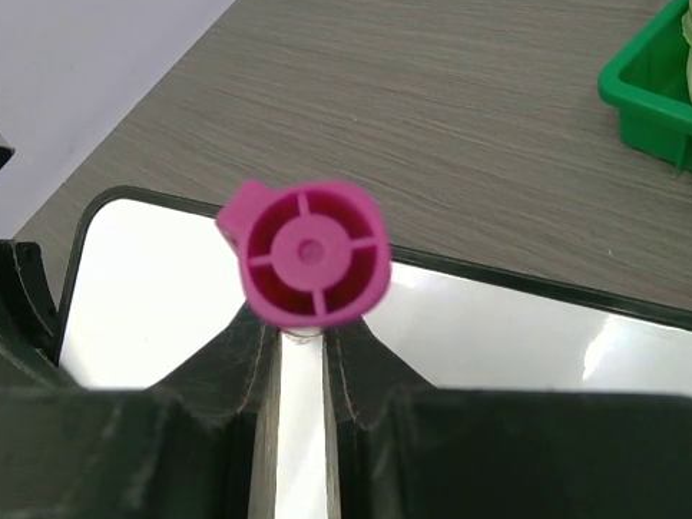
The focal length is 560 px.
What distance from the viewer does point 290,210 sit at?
68 mm

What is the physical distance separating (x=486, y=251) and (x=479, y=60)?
0.631ft

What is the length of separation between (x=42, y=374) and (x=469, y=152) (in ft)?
1.096

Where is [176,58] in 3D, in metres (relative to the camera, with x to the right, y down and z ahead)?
(-0.206, -0.246, 0.662)

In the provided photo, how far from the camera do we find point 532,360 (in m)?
0.183

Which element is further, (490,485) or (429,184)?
(429,184)

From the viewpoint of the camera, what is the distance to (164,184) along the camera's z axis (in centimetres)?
54.5

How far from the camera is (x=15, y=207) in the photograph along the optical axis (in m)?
0.636

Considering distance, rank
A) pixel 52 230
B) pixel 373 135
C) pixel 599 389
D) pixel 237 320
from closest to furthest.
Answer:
pixel 237 320 → pixel 599 389 → pixel 373 135 → pixel 52 230

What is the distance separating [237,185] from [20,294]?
27.4 centimetres

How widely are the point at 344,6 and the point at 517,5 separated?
186 millimetres

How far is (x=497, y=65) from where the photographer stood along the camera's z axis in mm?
478

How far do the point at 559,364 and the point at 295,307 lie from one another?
134 millimetres

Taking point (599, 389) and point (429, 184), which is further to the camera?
point (429, 184)

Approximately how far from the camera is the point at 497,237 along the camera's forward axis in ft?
1.304

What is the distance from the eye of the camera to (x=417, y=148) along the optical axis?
46.0 cm

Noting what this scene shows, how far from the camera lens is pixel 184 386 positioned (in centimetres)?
8.0

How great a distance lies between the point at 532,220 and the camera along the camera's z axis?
0.394 meters

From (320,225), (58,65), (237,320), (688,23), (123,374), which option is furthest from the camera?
(58,65)

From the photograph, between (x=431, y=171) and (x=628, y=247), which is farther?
(x=431, y=171)

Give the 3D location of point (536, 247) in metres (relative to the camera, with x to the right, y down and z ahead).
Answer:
(0.127, -0.009, 0.384)

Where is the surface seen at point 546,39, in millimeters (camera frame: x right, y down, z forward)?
(169, -186, 475)

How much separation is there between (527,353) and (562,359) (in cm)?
1.0
